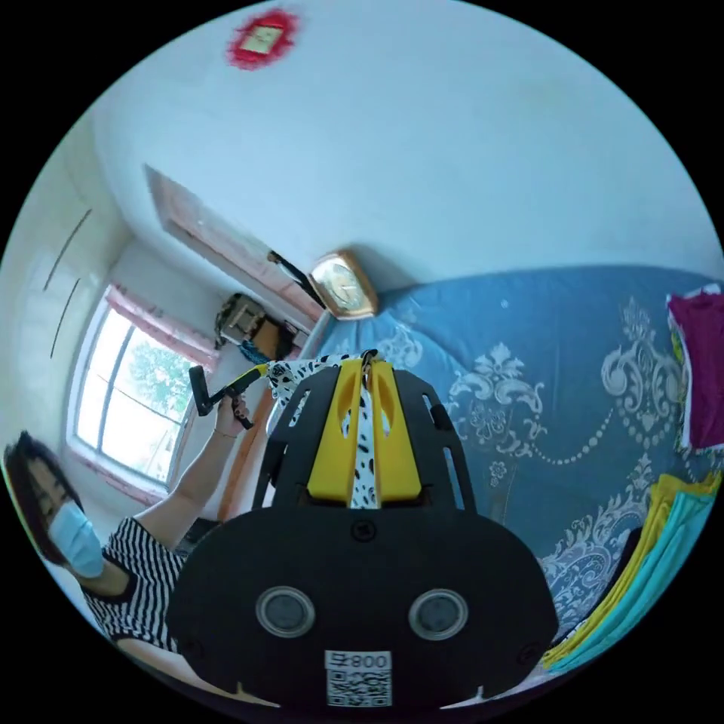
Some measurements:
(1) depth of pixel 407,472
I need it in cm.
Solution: 6.4
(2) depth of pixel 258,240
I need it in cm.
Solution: 109.6
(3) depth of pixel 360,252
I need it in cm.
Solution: 78.1
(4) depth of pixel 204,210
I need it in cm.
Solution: 93.5
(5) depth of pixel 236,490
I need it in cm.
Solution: 252.2
